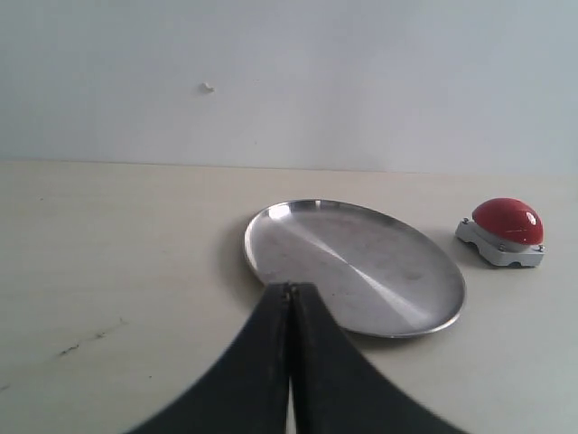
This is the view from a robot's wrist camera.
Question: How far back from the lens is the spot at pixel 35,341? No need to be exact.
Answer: Estimated at 35 centimetres.

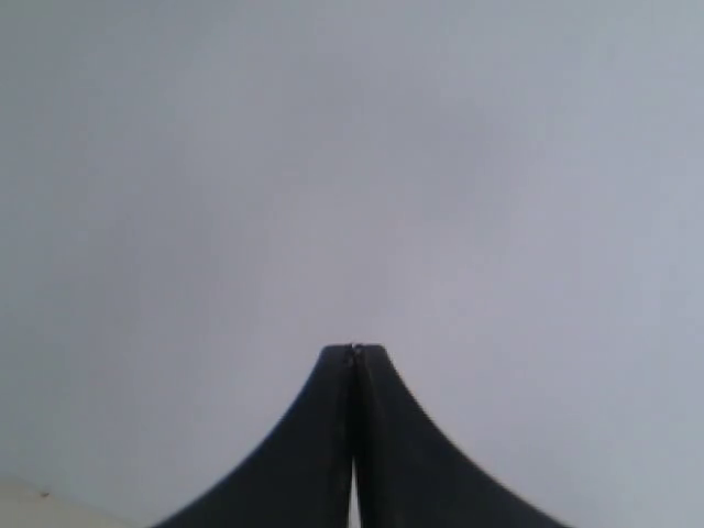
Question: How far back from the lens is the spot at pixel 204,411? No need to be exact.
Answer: Estimated at 59 centimetres.

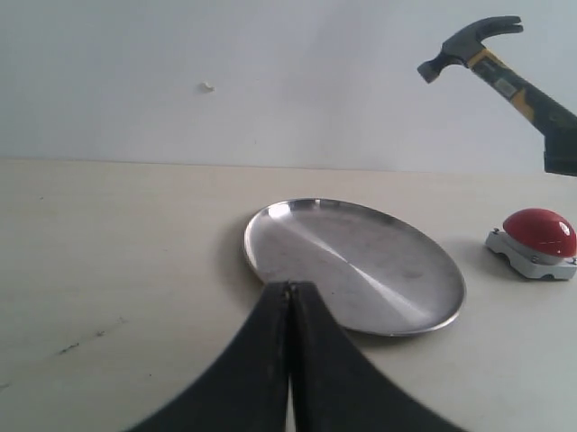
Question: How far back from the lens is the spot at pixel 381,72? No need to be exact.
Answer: Estimated at 72 centimetres.

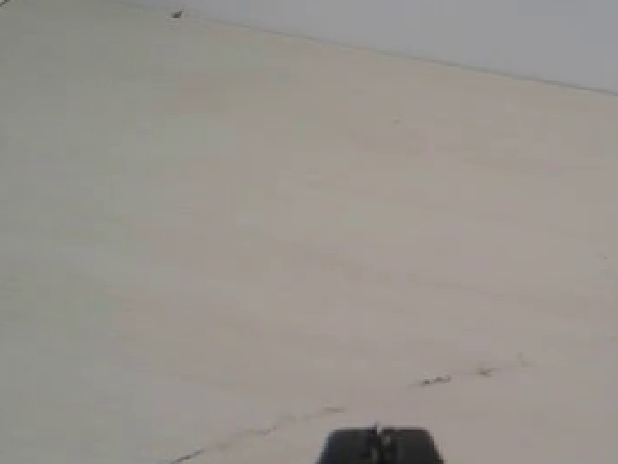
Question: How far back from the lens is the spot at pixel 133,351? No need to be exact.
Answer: Estimated at 38 centimetres.

